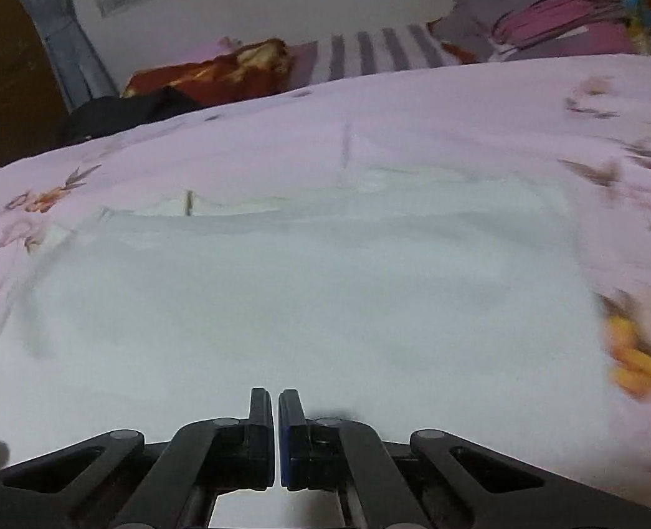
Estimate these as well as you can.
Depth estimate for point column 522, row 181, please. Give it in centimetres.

29.5 centimetres

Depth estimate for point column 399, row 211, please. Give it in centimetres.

29.3 centimetres

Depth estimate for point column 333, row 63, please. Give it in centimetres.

141.9 centimetres

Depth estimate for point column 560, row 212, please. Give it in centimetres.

26.4 centimetres

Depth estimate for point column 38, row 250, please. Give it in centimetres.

35.8 centimetres

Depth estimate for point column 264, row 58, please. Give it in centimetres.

121.5 centimetres

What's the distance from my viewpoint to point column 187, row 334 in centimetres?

24.8 centimetres

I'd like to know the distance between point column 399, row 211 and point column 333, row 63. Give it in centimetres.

128.7 centimetres

